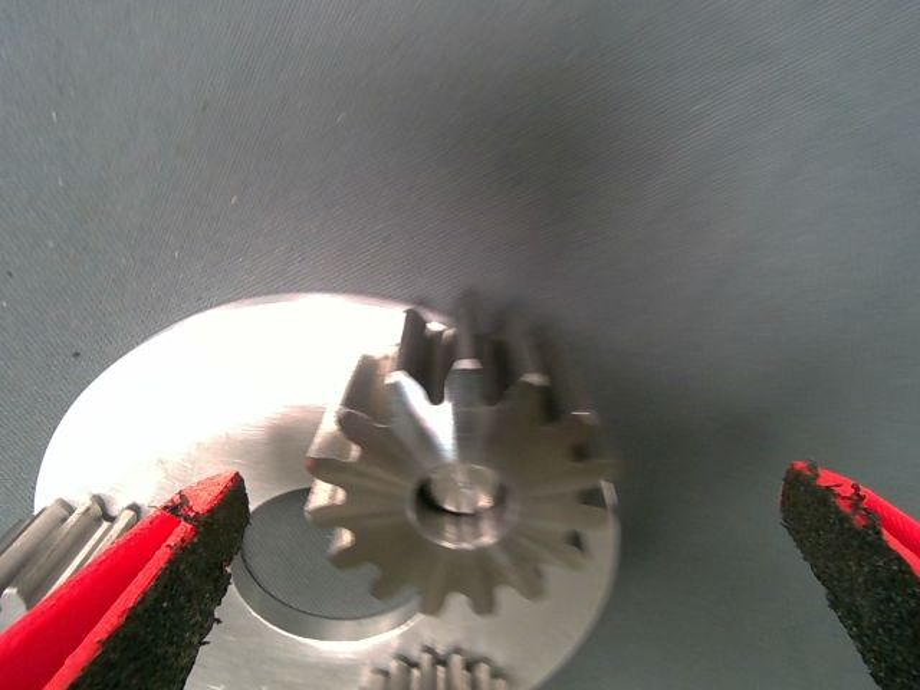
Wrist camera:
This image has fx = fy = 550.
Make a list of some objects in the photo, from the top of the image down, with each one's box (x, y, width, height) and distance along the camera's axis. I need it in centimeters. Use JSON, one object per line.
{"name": "round metal plate", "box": [34, 293, 586, 397], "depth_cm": 11.4}
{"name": "metal gear", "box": [308, 302, 303, 313], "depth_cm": 8.9}
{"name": "metal gear", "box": [0, 496, 139, 135], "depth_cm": 10.9}

